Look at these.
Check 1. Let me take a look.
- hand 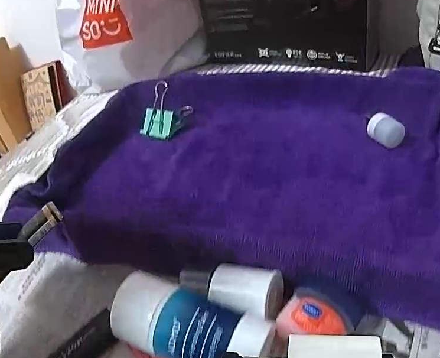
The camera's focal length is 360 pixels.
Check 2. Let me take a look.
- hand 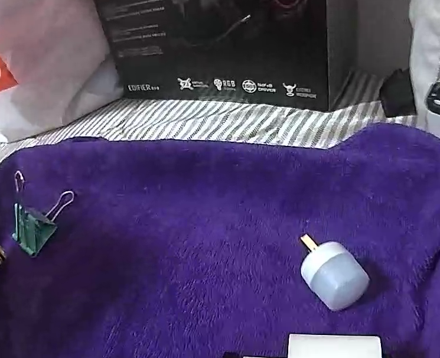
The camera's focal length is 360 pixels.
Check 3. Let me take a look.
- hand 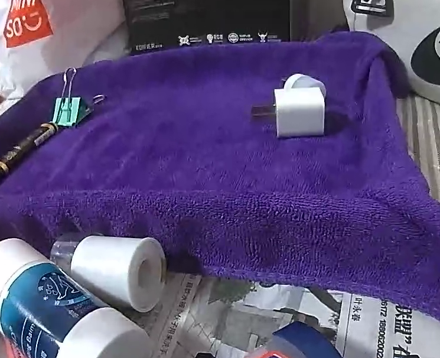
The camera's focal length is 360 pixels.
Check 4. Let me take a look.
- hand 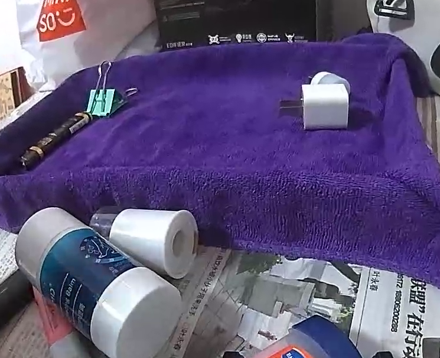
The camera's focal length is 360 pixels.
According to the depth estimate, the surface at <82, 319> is 11.6 centimetres from the camera.
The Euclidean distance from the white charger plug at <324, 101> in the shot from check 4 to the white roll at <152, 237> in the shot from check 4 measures 13.7 centimetres.
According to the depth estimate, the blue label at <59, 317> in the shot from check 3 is 10.3 centimetres from the camera.
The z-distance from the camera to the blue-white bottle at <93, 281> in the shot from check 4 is 11.9 centimetres.
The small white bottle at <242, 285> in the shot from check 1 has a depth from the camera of 17.0 centimetres.
